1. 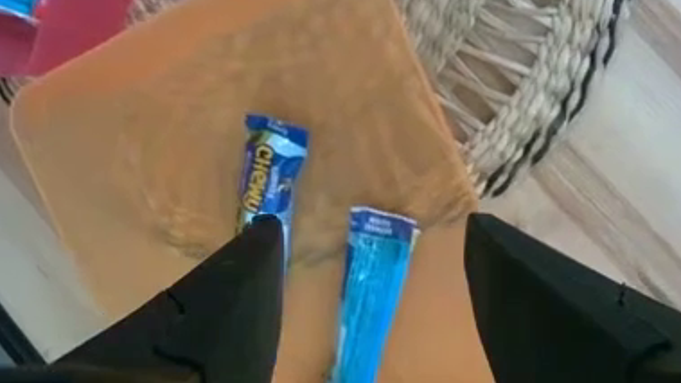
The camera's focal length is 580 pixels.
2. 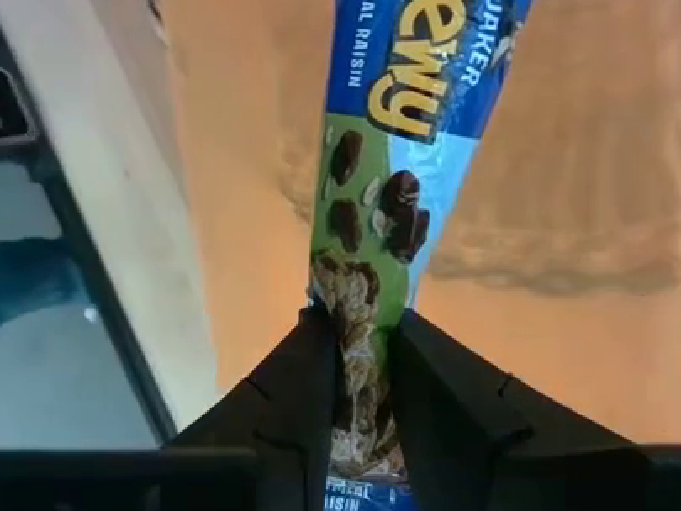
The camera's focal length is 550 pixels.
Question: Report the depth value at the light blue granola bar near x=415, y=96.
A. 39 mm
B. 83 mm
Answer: B

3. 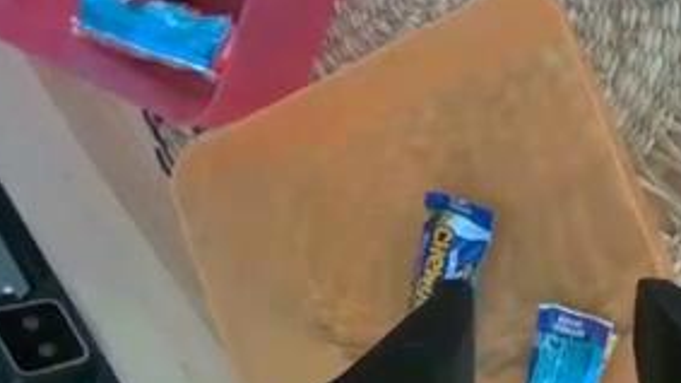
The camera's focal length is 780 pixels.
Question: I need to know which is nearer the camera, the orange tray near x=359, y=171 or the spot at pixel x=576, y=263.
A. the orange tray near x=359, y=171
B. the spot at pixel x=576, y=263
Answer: B

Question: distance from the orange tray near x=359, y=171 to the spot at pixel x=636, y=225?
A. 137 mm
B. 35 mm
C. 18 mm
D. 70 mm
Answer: A

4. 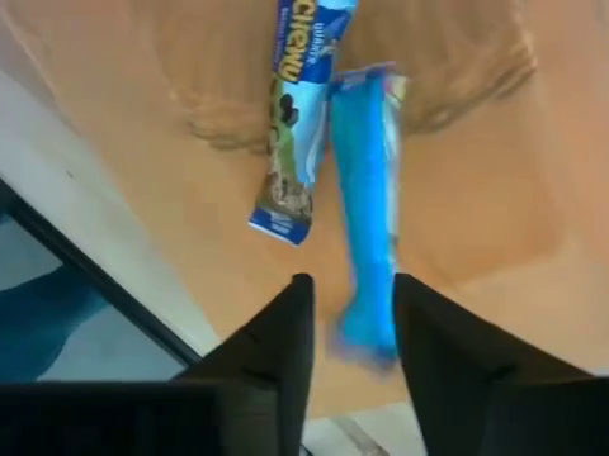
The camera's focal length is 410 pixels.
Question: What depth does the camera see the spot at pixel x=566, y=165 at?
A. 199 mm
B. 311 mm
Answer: A

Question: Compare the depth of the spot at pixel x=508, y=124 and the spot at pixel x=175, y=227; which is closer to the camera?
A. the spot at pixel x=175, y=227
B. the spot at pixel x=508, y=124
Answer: B

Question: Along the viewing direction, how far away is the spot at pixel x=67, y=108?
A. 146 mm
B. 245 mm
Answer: B

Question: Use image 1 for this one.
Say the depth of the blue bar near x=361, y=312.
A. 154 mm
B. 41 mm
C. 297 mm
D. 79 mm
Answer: C

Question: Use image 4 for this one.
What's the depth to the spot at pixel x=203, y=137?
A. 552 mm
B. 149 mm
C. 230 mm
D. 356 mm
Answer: C

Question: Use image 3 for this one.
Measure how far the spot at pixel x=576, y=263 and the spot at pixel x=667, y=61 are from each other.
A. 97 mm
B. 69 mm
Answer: A

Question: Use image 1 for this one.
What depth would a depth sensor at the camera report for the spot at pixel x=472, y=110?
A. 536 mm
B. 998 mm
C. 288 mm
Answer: C

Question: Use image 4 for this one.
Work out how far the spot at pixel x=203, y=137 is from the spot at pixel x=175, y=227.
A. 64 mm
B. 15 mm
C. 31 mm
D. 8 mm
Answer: A

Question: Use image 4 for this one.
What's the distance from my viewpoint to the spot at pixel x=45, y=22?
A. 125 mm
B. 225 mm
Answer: B

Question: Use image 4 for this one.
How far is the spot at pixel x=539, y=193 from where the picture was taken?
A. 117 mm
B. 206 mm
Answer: B

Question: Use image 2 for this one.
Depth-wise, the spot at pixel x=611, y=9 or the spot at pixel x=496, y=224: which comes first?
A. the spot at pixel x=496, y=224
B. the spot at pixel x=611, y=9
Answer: B

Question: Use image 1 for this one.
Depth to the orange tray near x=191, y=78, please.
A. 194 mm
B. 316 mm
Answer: B

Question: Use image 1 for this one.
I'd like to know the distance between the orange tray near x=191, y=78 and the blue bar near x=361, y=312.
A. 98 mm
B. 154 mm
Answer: B

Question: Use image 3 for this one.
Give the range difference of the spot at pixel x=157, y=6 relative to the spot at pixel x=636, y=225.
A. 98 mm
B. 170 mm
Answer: A

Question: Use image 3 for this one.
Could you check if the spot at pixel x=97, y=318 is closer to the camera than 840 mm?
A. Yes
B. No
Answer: A

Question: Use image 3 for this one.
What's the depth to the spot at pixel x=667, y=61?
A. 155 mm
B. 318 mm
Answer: B

